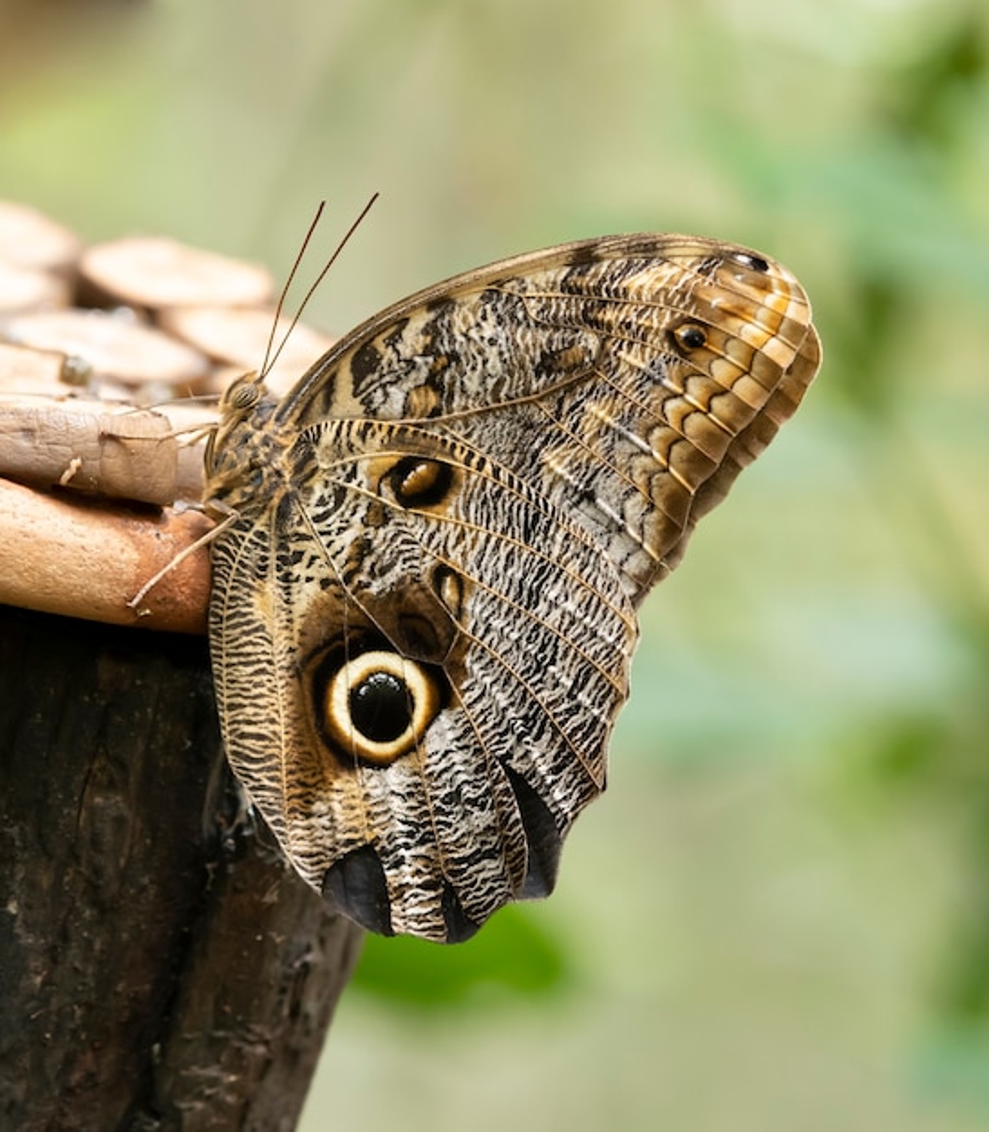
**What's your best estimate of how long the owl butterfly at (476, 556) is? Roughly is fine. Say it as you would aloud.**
ninety-five millimetres

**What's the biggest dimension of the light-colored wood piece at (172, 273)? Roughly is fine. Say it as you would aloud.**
thirty-one millimetres

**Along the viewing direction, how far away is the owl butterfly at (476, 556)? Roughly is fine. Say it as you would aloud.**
three hundred five millimetres

